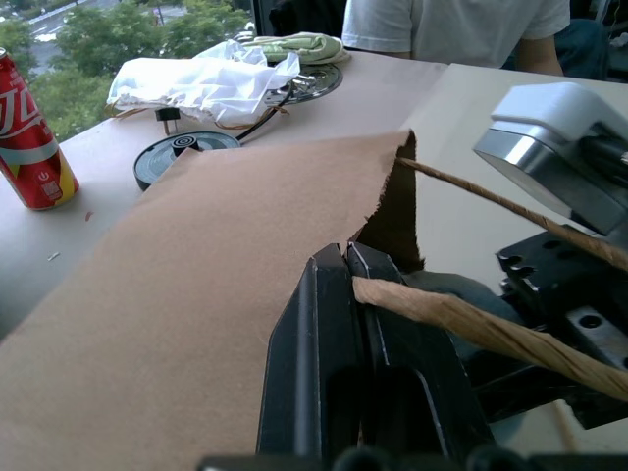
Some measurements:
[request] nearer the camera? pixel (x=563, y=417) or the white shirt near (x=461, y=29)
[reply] Pixel (x=563, y=417), I think.
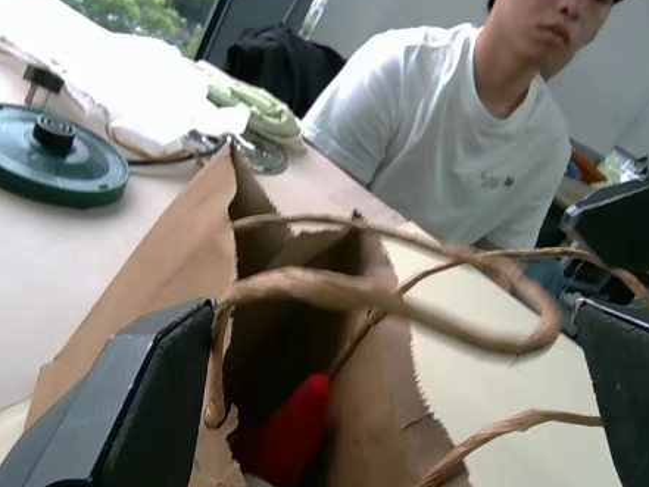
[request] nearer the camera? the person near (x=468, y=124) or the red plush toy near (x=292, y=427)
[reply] The red plush toy, I think.
